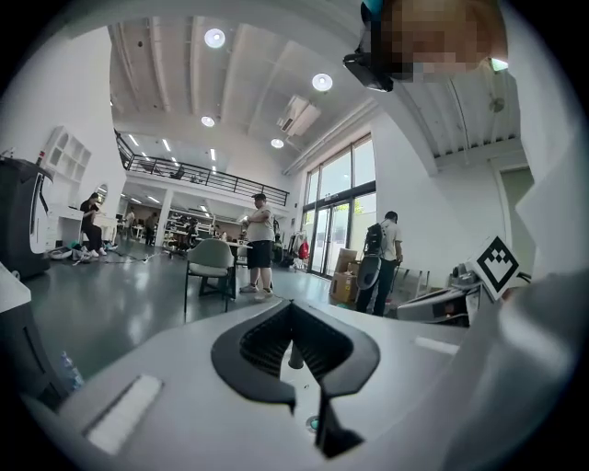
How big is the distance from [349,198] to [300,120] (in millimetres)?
3222

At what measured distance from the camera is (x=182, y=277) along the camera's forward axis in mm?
2027

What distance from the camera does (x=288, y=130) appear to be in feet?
15.035

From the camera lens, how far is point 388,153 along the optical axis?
2.535m

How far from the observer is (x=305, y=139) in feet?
18.029

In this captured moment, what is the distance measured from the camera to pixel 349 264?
2498mm

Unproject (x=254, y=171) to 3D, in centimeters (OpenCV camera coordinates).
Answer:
(-170.1, -299.2, 642.1)

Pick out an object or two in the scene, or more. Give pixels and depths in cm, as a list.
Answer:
- chair (211,263): 120.3 cm

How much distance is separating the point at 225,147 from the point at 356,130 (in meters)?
5.687

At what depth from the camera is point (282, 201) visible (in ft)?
22.986

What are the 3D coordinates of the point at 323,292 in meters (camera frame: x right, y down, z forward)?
(0.720, 1.258, 2.732)

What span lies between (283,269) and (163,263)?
11.901 ft

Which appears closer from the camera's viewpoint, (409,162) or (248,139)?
(409,162)

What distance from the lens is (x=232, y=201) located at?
562.3cm

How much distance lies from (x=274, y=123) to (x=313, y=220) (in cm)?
457.9

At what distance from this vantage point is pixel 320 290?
2856mm

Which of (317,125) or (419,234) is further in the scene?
(317,125)
